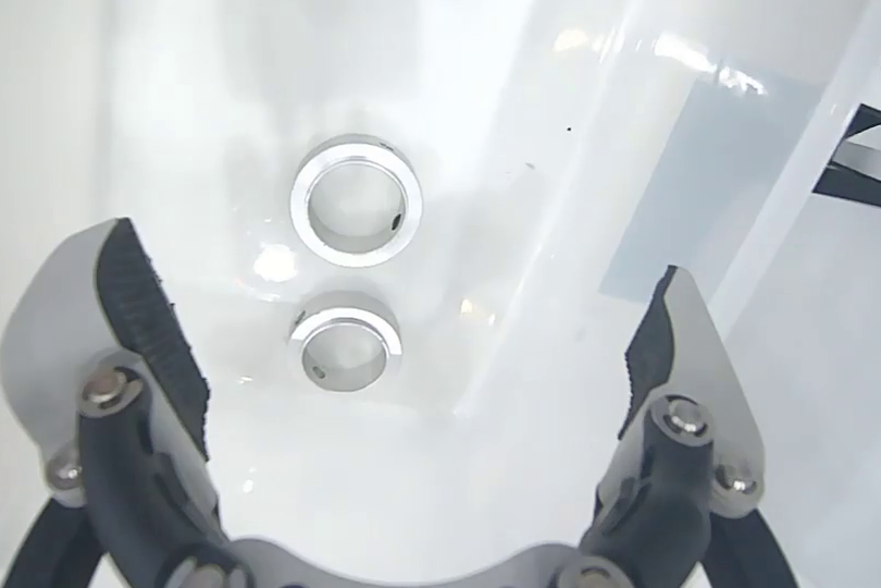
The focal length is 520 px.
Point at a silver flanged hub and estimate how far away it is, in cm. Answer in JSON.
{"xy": [358, 199], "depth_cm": 20.3}
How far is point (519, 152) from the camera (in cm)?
20.3
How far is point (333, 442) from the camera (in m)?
0.26
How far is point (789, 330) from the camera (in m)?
0.24
